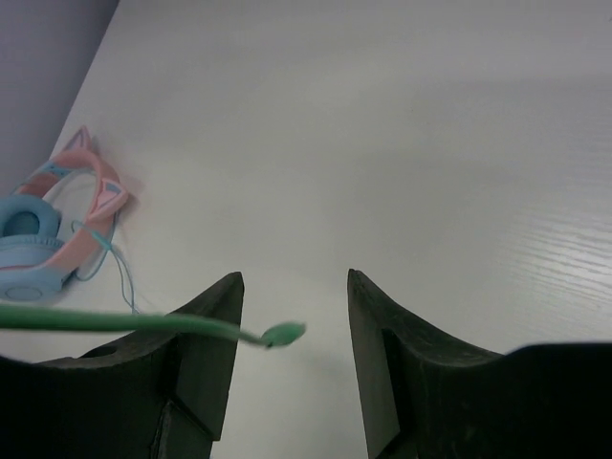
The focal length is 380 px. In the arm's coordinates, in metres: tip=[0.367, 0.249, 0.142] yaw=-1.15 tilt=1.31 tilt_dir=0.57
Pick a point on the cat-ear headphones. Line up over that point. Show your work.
Cat-ear headphones: at (39, 262)
Going straight down, the gripper lands at: (391, 322)
Gap right in the image: about -0.355 m
Gap up in the image: about 0.085 m
Image right, in the arm's axes = (cos(yaw), sin(yaw)) = (cos(-1.15), sin(-1.15)) = (0.408, -0.913)
Image up, in the arm's axes = (-sin(yaw), cos(yaw)) = (0.913, 0.408)
Move = gap right * image right + gap up * image up = -0.355 * (0.408, -0.913) + 0.085 * (0.913, 0.408) = (-0.067, 0.359) m
Goal = tip + move = (0.367, 0.249) + (-0.067, 0.359) = (0.300, 0.608) m
Distance to move = sqrt((-0.067)^2 + 0.359^2) = 0.365 m
Lined up already (within 0.02 m)? 0.365 >= 0.02, so no
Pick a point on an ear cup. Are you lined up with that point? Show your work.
Ear cup: at (24, 251)
Going straight down, the gripper lands at: (391, 322)
Gap right in the image: about -0.366 m
Gap up in the image: about 0.096 m
Image right, in the arm's axes = (cos(yaw), sin(yaw)) = (cos(-1.15), sin(-1.15)) = (0.408, -0.913)
Image up, in the arm's axes = (-sin(yaw), cos(yaw)) = (0.913, 0.408)
Move = gap right * image right + gap up * image up = -0.366 * (0.408, -0.913) + 0.096 * (0.913, 0.408) = (-0.062, 0.373) m
Goal = tip + move = (0.367, 0.249) + (-0.062, 0.373) = (0.305, 0.622) m
Distance to move = sqrt((-0.062)^2 + 0.373^2) = 0.378 m
Lined up (within 0.02 m)? 0.378 >= 0.02, so no
